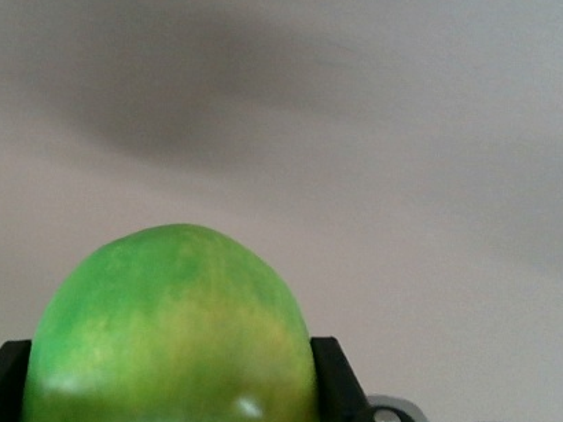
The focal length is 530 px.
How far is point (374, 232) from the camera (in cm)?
33.8
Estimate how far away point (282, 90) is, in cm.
29.9
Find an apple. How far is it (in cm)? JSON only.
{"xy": [170, 375], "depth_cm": 11.9}
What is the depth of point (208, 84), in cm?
30.9
